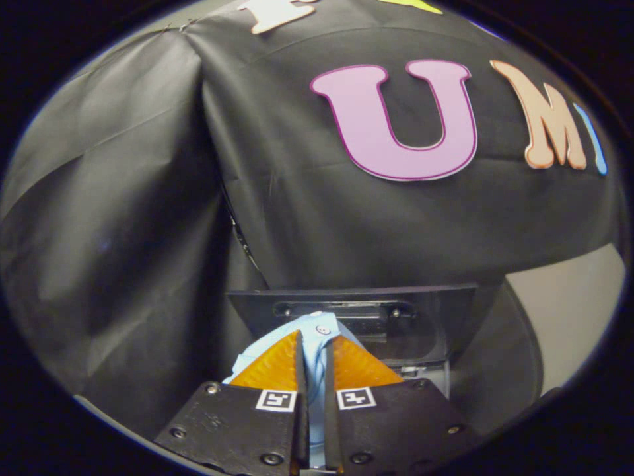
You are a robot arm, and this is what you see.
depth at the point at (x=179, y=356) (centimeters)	30.0
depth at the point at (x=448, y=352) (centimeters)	23.9
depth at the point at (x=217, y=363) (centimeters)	37.8
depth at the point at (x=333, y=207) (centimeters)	45.1
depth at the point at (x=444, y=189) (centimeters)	35.6
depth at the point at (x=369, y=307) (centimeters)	22.7
